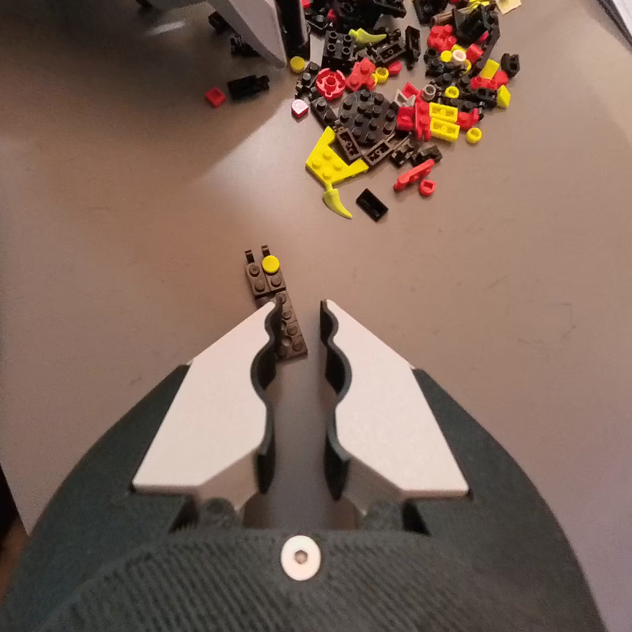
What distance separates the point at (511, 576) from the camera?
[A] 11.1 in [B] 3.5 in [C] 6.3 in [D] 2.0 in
D
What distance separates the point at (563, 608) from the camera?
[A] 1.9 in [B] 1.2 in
A
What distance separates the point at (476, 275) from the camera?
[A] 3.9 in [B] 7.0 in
B
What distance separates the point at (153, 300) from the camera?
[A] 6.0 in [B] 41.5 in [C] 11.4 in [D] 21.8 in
A
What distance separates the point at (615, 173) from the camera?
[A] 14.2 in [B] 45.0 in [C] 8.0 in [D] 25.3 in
C
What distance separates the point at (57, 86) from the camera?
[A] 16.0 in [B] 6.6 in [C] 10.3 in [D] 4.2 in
B
